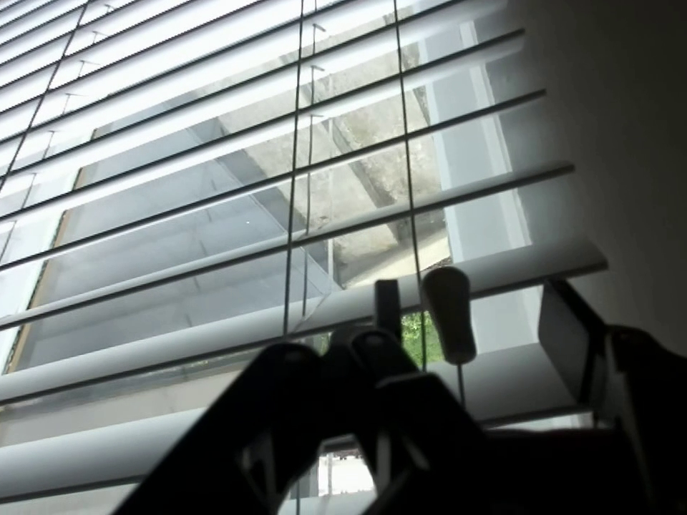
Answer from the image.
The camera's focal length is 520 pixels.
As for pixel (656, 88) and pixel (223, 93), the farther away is pixel (223, 93).
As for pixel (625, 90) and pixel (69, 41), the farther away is pixel (69, 41).
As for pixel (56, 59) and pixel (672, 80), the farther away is pixel (56, 59).
